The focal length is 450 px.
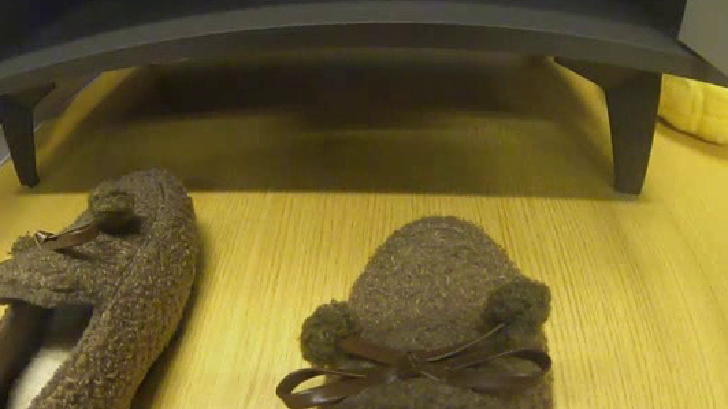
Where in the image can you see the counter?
(721, 341)

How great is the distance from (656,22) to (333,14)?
0.626 ft

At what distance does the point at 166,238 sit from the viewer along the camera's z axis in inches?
7.21

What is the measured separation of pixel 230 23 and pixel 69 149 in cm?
25.4

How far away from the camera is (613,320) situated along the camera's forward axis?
0.189m

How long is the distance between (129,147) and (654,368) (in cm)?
40.6

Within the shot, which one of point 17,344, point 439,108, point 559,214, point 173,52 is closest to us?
point 17,344

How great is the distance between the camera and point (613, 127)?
0.827 feet

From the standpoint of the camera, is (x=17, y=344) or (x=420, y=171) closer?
(x=17, y=344)

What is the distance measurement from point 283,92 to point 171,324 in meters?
0.266

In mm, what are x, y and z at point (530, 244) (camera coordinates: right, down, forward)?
(93, 23, 230)

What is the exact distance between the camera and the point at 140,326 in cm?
15.4

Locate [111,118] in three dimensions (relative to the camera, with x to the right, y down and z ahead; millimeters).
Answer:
(-245, -102, 372)

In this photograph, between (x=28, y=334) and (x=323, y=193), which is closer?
(x=28, y=334)

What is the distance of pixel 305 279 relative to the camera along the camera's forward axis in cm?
21.7

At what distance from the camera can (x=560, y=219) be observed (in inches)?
9.55

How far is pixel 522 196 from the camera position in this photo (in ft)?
0.847

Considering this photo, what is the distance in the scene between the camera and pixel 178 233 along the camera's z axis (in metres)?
0.193
